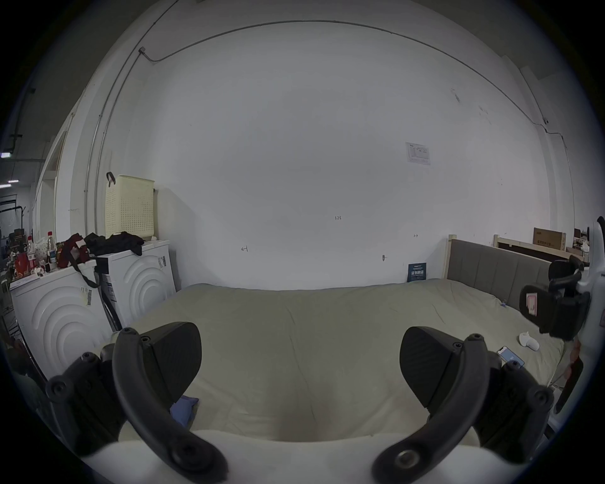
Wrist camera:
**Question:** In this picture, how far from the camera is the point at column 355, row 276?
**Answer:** I'd say 47.2 in.

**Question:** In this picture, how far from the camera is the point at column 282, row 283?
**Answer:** I'd say 47.6 in.

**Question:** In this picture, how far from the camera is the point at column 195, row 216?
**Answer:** I'd say 46.1 in.

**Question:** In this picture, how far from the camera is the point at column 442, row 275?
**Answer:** I'd say 46.3 in.

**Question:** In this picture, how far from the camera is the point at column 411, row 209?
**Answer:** I'd say 44.7 in.

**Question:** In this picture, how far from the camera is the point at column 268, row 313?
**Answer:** I'd say 32.3 in.

